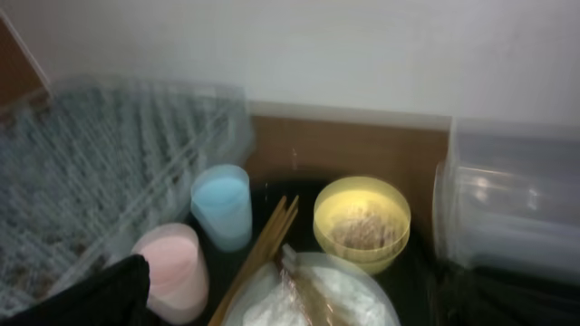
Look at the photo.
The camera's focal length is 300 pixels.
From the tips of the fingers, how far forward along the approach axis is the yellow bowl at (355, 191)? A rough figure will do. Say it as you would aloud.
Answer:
Thirty centimetres
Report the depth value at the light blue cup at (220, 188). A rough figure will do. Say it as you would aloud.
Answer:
Forty-two centimetres
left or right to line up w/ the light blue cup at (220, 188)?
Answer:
Left
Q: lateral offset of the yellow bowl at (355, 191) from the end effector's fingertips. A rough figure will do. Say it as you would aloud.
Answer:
Right by ten centimetres
